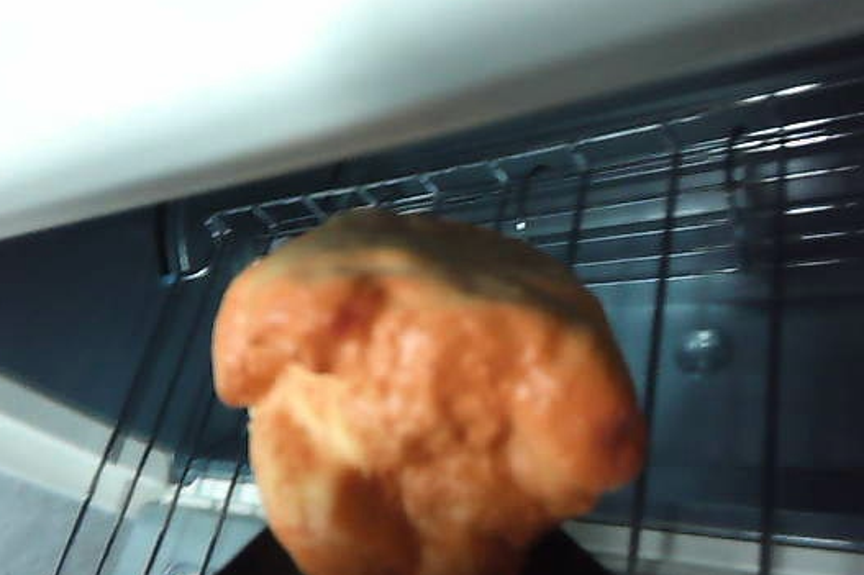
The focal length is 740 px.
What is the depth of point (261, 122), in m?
0.090
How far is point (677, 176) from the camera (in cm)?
21.5
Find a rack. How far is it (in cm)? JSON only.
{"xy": [689, 244], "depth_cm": 22.4}
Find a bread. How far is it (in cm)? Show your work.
Pixel: (427, 441)
Edge pixels: (247, 269), (552, 525)
Span in the image = √((552 − 247)² + (525 − 269)²) = 398 px
True span ≈ 4.3 cm
Distance from the camera = focal length × true span ÷ span in the image = 740 × 4.3 ÷ 398 = 8.0 cm
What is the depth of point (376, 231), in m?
0.088
